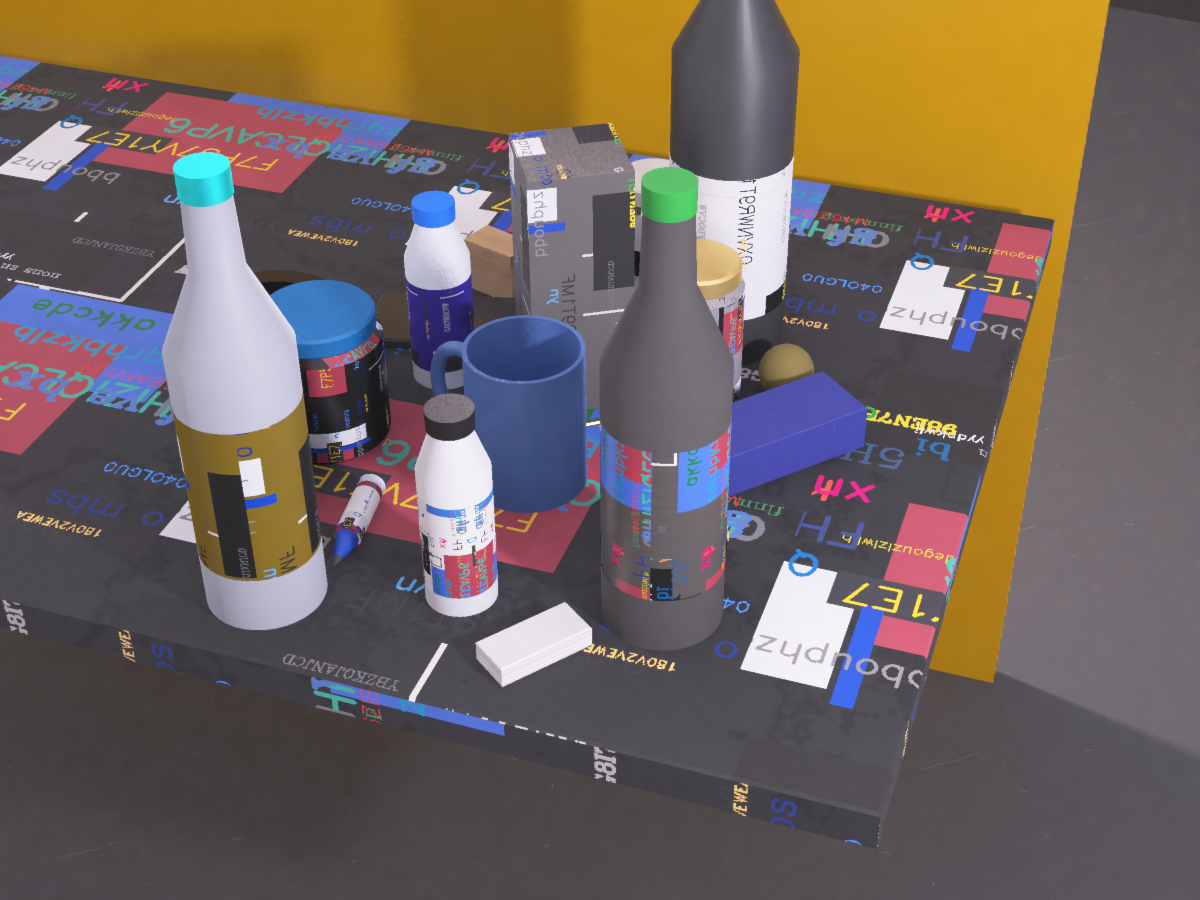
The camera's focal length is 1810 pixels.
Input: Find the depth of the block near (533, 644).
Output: 1.09 m.
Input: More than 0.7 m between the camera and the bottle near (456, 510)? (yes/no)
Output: Yes.
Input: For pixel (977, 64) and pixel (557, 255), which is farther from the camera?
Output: Pixel (977, 64).
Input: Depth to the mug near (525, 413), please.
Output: 1.16 m.
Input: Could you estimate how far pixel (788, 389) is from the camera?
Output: 1.26 m.
